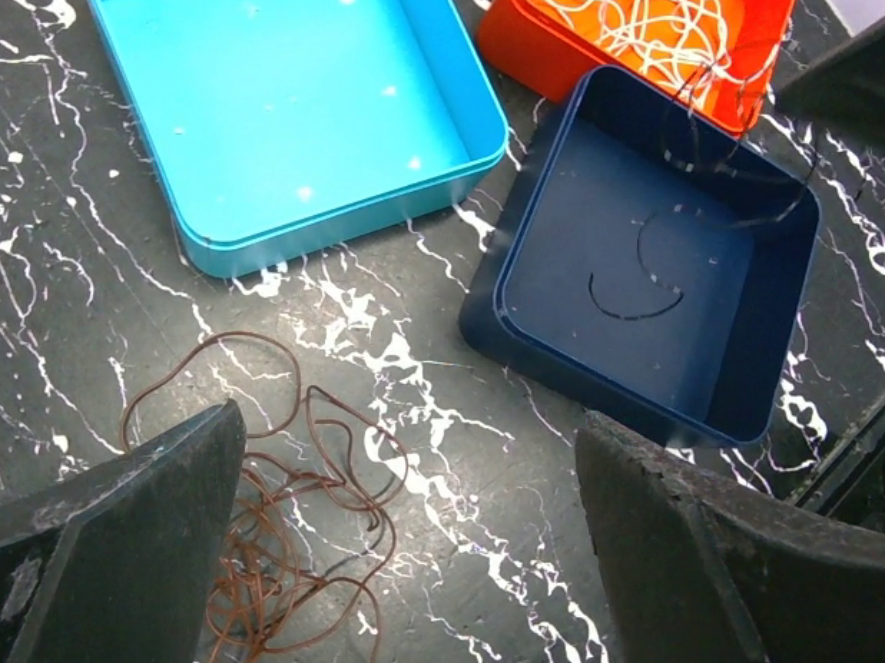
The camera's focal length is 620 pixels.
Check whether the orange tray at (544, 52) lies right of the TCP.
yes
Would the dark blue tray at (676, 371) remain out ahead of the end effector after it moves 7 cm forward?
yes
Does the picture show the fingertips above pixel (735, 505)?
Yes.
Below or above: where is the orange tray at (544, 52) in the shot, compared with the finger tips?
The orange tray at (544, 52) appears above the finger tips in the shot.
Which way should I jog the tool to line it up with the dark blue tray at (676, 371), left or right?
Right, judging by the image.
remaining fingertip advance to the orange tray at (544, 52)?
30.6 cm.
